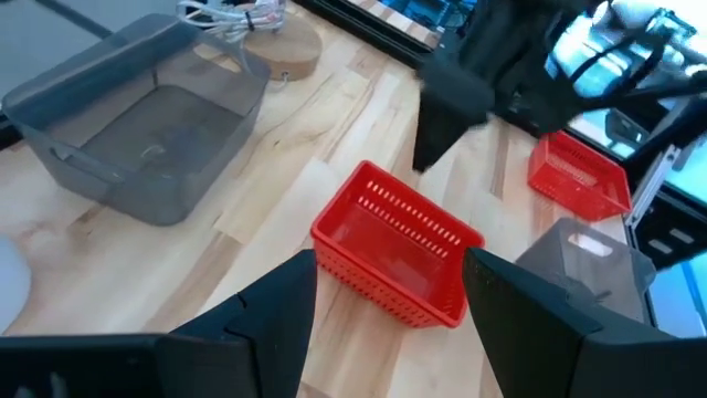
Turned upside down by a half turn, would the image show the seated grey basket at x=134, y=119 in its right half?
yes

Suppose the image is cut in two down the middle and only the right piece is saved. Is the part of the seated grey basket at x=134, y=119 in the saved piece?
no

